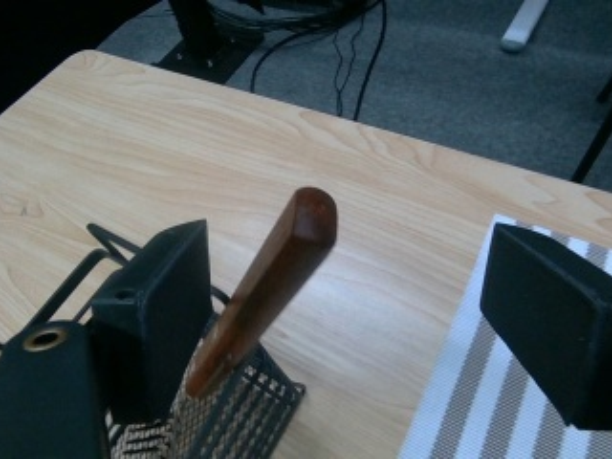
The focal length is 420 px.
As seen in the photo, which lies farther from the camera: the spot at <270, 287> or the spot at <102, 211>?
The spot at <102, 211>

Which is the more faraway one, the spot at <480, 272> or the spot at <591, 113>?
The spot at <591, 113>

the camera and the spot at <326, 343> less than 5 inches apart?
No

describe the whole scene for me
A light wood-grain table has a dark mesh basket at the lower left, with a brown wooden handle sticking up out of it. A grey and white striped mat lies on the right, and dark gripper fingers show at both sides. Behind the table there's a grey-blue floor with black cables on it.

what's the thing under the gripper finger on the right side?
A grey and white striped mat.

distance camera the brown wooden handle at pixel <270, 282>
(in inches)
3.7 inches

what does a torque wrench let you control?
How tightly a fastener is turned.

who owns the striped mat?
Can't tell from the photo.

